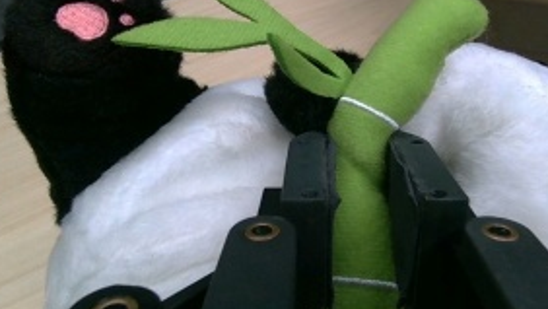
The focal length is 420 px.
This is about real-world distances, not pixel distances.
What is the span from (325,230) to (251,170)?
3.2 centimetres

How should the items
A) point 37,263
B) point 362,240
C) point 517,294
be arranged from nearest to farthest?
point 517,294 < point 362,240 < point 37,263

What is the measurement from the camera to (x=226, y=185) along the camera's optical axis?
3.85 inches

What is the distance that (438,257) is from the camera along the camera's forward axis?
0.074 metres

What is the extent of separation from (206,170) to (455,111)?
0.201ft

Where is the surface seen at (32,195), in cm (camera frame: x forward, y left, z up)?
(28.8, 15.3, -2.6)

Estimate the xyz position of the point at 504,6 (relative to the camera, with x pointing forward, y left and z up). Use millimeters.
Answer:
(294, -171, 110)

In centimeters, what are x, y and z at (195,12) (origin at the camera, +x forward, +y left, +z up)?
(42.3, 7.6, 14.0)

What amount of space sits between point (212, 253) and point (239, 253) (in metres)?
0.023

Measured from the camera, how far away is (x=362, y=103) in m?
0.098

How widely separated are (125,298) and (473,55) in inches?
3.74

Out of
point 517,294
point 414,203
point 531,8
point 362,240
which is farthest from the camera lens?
point 531,8

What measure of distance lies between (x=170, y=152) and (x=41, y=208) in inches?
8.61

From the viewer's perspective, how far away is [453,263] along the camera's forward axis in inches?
2.84

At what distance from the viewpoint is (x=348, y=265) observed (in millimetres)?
94

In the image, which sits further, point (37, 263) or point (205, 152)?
point (37, 263)

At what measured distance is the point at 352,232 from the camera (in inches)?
3.73

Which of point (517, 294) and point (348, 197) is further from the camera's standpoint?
point (348, 197)

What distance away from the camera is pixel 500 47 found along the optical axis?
32.1cm

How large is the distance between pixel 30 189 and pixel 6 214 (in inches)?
0.78

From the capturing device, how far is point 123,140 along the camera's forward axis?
4.14 inches

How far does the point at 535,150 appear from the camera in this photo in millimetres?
91

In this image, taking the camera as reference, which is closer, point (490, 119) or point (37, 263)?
point (490, 119)
